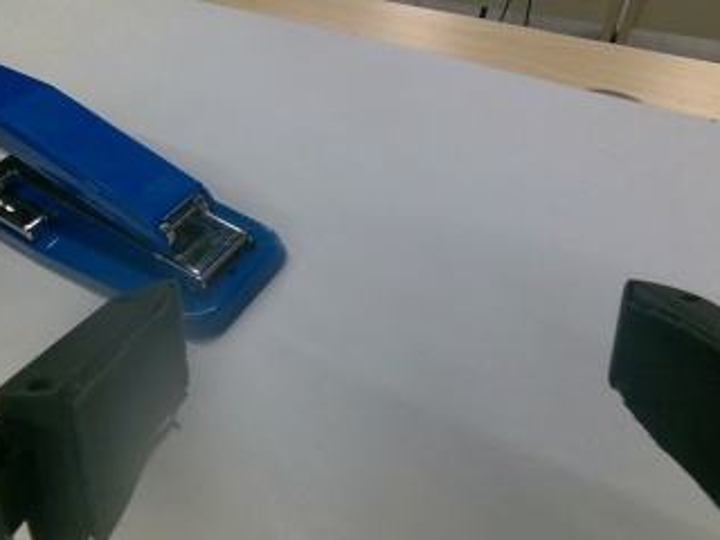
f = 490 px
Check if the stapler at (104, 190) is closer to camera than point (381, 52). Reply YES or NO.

YES

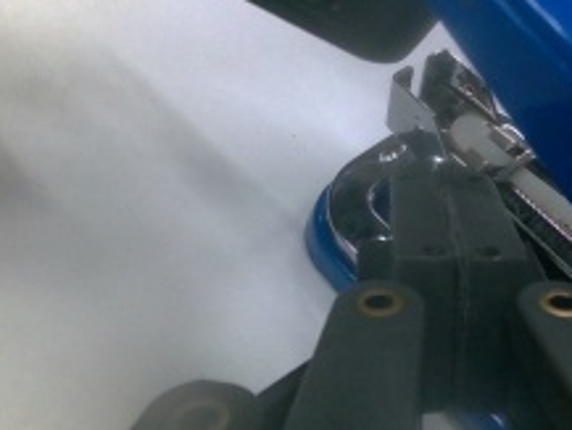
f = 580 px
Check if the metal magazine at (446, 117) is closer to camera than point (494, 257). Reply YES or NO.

NO

